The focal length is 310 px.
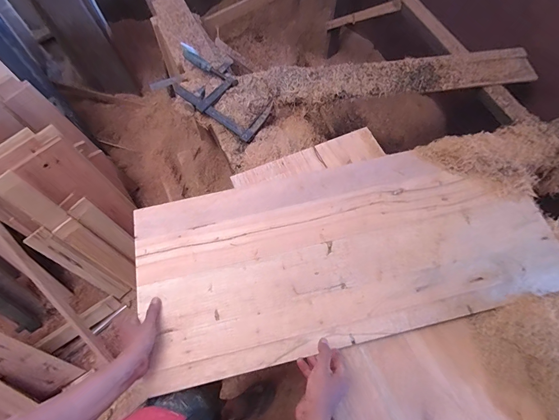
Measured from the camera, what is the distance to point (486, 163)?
75.6cm

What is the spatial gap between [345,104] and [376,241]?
1.275 m

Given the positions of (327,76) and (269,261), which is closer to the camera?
(269,261)

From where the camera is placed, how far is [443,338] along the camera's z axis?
2.108 feet

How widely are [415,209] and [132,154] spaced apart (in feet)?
5.591

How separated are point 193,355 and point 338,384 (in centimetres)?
28.7

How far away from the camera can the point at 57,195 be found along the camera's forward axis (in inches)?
44.97

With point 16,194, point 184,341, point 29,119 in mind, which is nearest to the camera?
point 184,341

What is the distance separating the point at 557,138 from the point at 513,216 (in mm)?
441

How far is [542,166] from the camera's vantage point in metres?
0.941

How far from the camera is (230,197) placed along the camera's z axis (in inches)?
30.24

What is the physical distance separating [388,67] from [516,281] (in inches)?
32.70

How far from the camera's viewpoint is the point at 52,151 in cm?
109.4

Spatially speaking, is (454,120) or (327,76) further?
(454,120)

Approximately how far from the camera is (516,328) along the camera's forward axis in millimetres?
604

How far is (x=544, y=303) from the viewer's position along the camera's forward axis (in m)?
0.640

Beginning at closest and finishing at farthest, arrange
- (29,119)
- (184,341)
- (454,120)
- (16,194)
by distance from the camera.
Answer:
(184,341) < (16,194) < (29,119) < (454,120)

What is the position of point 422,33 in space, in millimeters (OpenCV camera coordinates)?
(944, -1166, 2072)

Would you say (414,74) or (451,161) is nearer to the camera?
(451,161)

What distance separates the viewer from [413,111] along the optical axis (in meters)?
1.801

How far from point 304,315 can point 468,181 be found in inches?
20.28

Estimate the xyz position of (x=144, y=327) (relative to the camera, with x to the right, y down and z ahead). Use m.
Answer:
(-0.259, 0.226, 0.605)

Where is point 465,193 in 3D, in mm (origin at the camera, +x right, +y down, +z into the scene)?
(447, -39, 755)
